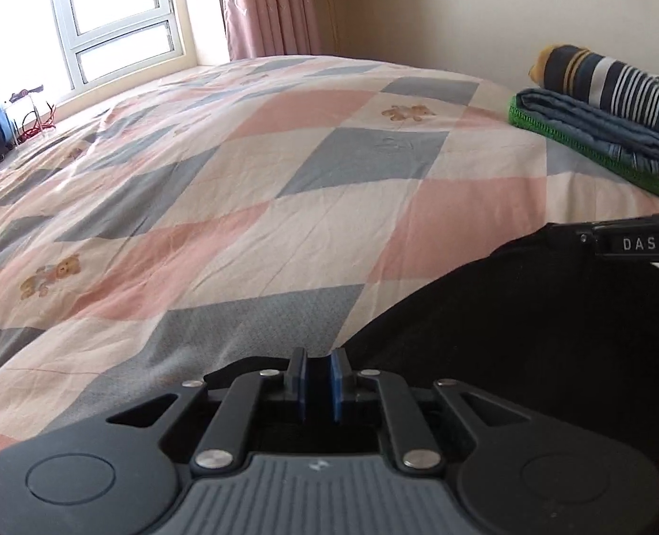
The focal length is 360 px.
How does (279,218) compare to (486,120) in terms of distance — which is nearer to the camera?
(279,218)

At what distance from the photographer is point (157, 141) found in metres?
0.532

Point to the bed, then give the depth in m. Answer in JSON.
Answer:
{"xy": [278, 168], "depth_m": 0.361}

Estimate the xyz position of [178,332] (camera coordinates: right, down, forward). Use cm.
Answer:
(-10.1, 4.3, 21.7)

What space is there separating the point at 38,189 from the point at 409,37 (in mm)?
1834

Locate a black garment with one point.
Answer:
[539,330]

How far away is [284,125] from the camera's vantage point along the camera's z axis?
41.4cm

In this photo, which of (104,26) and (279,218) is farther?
(104,26)

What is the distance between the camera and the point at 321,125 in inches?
16.28

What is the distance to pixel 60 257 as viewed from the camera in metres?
0.304

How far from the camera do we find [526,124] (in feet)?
1.405

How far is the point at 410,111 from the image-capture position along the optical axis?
452 mm

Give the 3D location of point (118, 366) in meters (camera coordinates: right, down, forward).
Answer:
(-0.138, 0.065, 0.193)

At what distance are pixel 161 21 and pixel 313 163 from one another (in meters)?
2.534

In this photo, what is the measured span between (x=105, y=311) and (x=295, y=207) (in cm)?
18.9

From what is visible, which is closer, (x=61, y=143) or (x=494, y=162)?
(x=494, y=162)

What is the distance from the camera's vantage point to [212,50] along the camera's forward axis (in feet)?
6.023

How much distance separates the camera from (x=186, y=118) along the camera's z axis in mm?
608

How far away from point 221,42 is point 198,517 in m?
2.209
